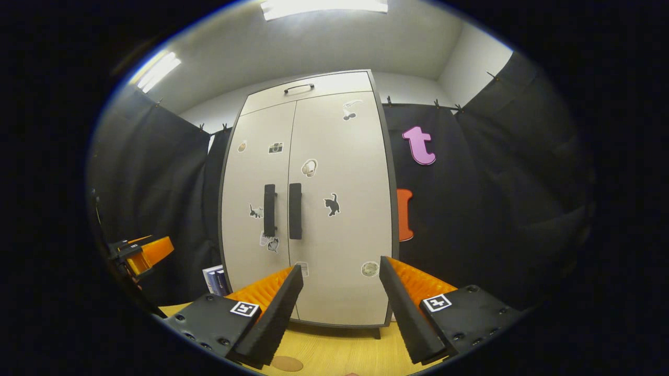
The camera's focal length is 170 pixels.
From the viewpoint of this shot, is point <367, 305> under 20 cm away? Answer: Nope
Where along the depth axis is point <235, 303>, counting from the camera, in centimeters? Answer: Roughly 6.4 cm
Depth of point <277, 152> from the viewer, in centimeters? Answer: Roughly 44.8 cm
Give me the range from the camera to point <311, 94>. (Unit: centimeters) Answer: Roughly 48.9 cm
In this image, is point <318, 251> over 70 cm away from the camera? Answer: Nope
